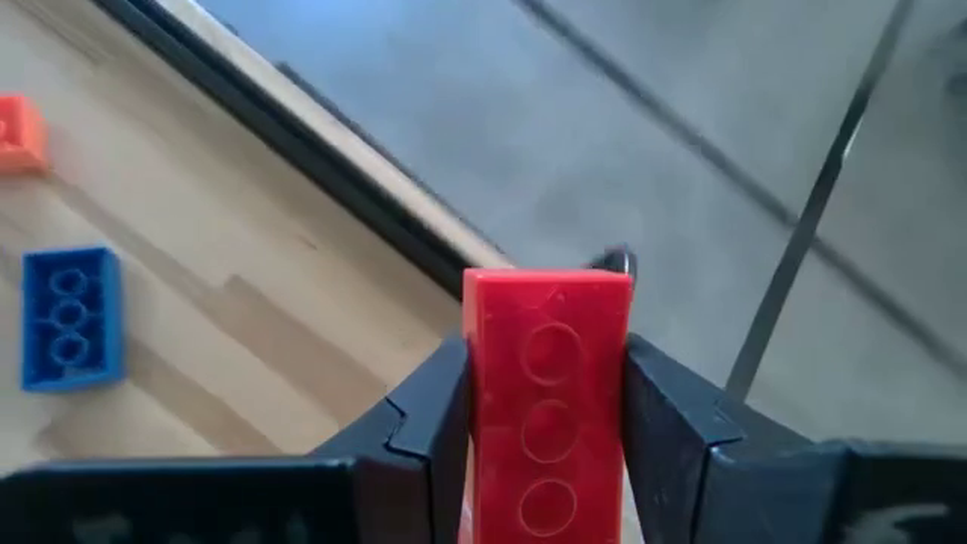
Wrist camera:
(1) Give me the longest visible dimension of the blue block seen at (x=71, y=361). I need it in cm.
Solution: 6.6 cm
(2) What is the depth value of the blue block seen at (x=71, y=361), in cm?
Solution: 21.7 cm
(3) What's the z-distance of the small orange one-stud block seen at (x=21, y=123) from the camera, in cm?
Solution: 24.2 cm
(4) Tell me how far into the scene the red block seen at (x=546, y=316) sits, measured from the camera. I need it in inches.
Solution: 3.6 in
